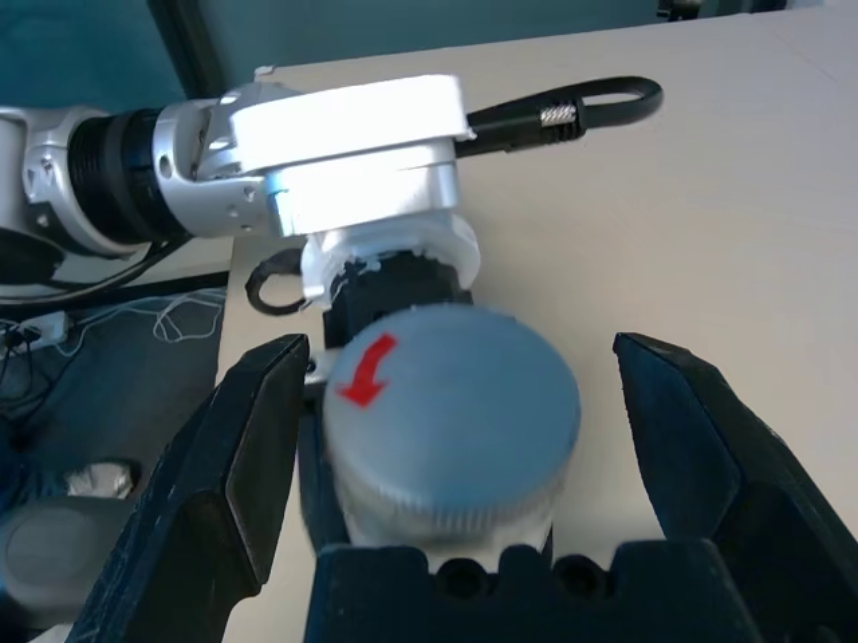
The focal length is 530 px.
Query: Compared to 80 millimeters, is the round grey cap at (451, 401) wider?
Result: no
